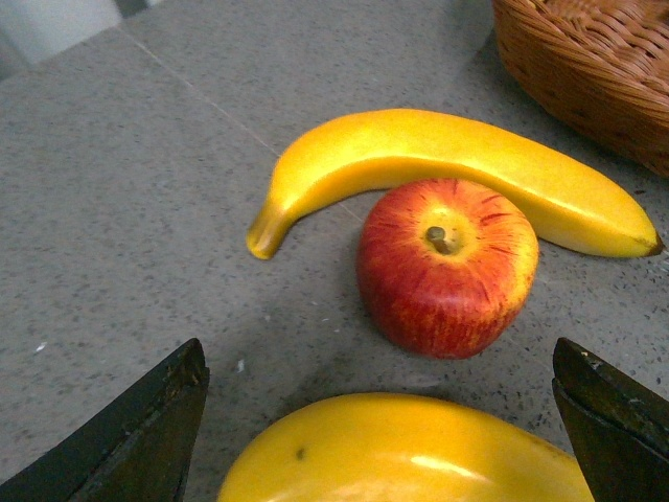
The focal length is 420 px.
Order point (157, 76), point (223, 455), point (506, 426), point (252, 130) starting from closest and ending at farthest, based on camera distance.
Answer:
point (506, 426) → point (223, 455) → point (252, 130) → point (157, 76)

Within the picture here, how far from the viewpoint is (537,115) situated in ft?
0.859

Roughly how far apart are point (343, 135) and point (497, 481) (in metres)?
0.159

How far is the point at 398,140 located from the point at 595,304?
125 millimetres

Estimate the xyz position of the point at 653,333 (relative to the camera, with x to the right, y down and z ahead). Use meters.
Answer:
(0.150, 0.036, 0.194)

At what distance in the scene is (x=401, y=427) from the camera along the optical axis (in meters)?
0.140

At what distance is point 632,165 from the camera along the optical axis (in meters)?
0.240

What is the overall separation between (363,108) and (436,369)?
0.560 ft

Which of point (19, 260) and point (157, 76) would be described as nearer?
point (19, 260)

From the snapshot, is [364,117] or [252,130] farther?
[252,130]

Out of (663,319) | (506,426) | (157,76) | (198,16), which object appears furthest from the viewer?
(198,16)

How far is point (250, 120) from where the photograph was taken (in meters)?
0.269

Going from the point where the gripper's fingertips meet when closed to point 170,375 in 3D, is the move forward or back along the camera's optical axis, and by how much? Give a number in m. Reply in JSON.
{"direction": "back", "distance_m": 0.021}

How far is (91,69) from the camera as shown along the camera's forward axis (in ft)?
0.985

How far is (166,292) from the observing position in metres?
0.210

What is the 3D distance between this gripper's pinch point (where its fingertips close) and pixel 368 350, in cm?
9.4

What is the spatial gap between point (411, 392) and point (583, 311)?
94mm

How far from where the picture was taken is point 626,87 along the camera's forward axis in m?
0.186

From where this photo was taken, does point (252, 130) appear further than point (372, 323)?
Yes

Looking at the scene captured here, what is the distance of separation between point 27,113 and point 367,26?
0.247 metres

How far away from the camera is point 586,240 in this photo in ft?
0.646

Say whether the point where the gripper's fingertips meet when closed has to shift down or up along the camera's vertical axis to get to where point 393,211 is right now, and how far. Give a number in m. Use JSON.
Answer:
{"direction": "up", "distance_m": 0.038}

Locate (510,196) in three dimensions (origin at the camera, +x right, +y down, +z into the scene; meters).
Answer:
(0.083, -0.029, 0.196)

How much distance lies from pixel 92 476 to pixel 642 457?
0.088m

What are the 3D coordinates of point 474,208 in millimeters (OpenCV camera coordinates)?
(52, -18, 155)

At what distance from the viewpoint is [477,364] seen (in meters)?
0.189

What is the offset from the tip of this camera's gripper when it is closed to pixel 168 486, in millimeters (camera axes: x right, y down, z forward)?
(-41, 23, -22)
